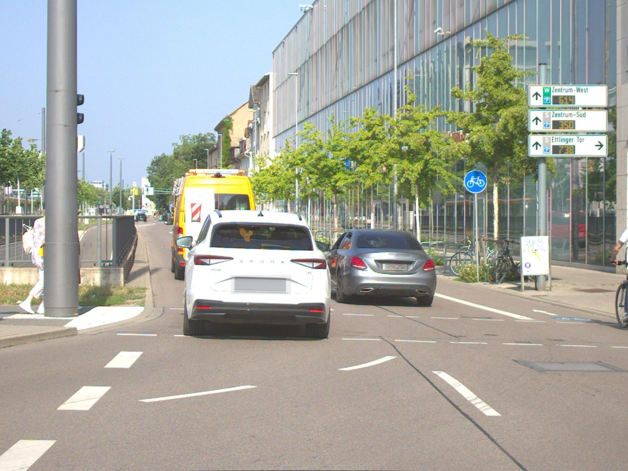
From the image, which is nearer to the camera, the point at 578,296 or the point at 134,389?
the point at 134,389

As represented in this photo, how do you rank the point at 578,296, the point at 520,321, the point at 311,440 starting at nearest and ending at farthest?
the point at 311,440, the point at 520,321, the point at 578,296

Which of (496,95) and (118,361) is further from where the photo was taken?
(496,95)

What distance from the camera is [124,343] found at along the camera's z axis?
16.2 metres

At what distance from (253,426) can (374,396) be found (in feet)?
7.11

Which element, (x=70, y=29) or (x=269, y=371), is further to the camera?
(x=70, y=29)

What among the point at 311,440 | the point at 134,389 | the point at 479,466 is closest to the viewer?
the point at 479,466

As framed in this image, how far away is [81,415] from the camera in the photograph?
10.7 m

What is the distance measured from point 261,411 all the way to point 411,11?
192 feet

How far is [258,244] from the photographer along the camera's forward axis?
15.9 metres

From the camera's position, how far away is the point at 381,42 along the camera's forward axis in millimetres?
76843

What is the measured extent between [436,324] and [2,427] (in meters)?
11.7

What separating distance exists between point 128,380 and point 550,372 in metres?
4.63

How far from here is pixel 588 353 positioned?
1681 centimetres

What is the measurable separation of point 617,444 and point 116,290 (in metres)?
15.5

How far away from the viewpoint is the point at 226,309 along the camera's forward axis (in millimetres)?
15659

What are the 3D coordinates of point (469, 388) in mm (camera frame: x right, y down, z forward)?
(1493, 1456, 12930)

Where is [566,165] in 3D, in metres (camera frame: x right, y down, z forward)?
(6.71, -1.86, 35.84)

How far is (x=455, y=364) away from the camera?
14.9m

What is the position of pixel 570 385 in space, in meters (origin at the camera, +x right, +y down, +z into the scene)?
(2.53, 1.47, 13.31)

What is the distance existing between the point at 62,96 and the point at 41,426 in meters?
9.47

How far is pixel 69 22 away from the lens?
62.0 ft

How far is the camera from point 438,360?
15417 millimetres
